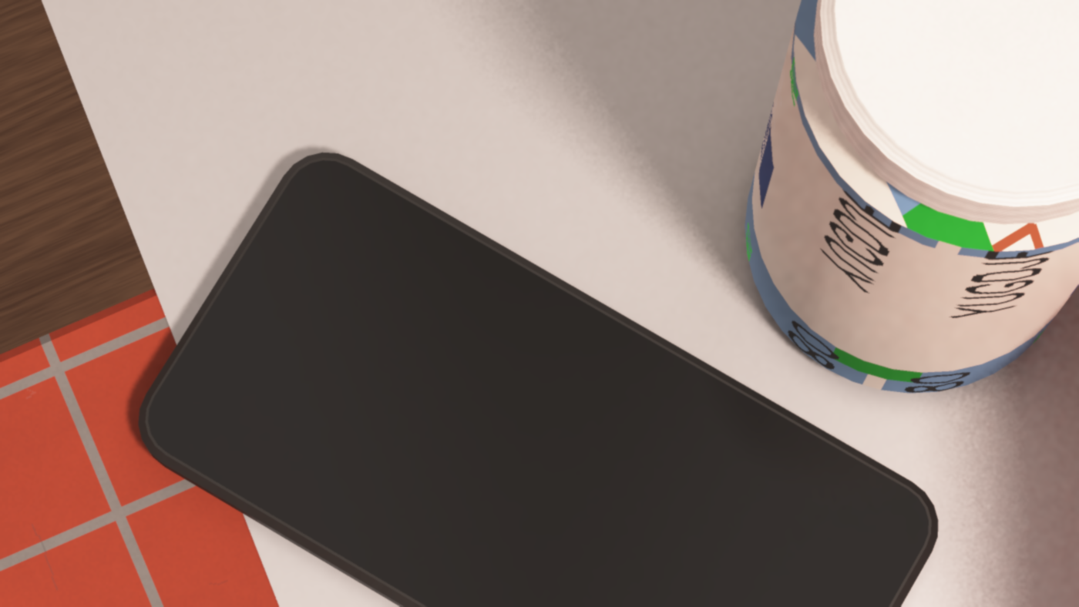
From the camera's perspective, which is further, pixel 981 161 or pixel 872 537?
pixel 872 537

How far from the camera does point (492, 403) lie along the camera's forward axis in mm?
596

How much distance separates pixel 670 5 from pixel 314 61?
70 millimetres

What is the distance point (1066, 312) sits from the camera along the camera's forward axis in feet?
1.995

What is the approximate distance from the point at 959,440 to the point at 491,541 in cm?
9.1

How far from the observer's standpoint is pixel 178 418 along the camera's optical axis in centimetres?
59.5

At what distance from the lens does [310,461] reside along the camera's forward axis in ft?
1.946

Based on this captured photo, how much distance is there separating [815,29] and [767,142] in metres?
0.067

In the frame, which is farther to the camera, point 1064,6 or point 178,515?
point 178,515

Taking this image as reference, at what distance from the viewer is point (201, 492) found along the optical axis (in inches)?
23.64

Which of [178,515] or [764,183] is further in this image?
[178,515]

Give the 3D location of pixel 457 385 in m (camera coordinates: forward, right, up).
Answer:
(0.596, -0.015, -0.015)

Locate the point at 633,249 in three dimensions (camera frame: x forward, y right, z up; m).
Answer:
(0.611, 0.018, 0.010)

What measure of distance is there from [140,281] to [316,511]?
0.672 metres

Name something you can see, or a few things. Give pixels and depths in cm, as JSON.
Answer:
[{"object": "phone", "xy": [502, 428], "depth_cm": 59.5}]

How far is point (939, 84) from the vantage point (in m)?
0.472

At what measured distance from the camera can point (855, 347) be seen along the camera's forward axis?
0.573m

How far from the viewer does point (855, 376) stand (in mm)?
594
